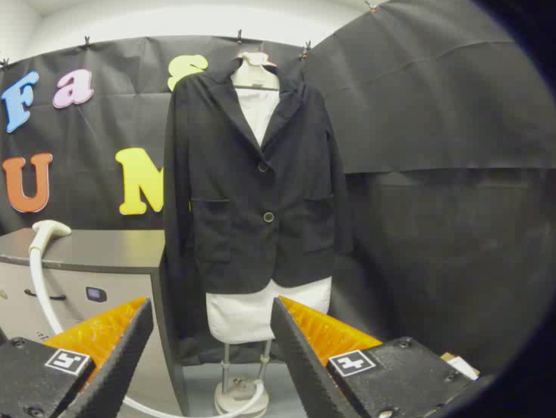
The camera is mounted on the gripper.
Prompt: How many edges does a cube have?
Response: A cube has twelve edges.

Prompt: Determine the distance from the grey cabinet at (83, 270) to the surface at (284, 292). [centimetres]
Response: Around 44.6 cm, point to point.

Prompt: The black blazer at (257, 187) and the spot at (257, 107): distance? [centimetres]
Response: 22.9 cm

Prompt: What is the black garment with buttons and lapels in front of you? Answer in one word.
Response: Blazer

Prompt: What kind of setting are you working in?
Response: You are in an indoor space with white walls partly covered by black sheeting.

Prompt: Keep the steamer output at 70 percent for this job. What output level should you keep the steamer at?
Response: You should keep the steamer output at 70 percent.

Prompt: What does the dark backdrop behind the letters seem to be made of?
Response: It seems to be made of black fabric or a similar sheet material.

